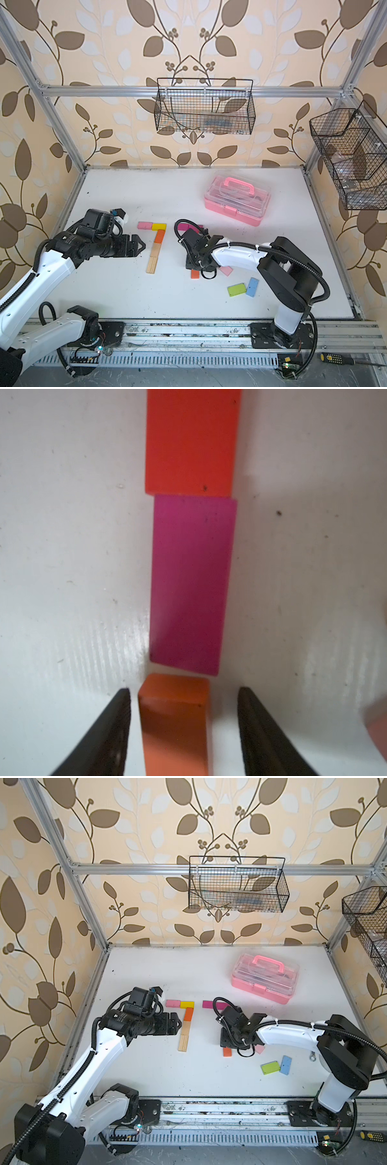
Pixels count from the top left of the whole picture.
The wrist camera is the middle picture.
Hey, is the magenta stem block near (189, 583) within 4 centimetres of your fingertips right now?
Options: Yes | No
No
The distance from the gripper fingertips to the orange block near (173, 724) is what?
0.3 inches
